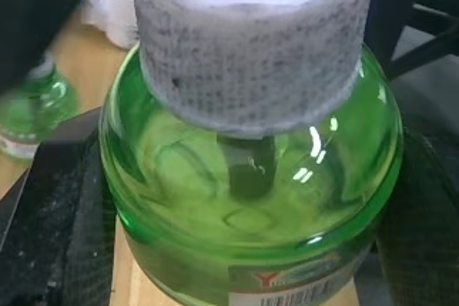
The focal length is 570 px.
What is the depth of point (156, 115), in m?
0.068
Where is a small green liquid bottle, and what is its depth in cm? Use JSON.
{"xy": [248, 229], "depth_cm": 6.8}
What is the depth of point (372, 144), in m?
0.071
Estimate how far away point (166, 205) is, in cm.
7.0
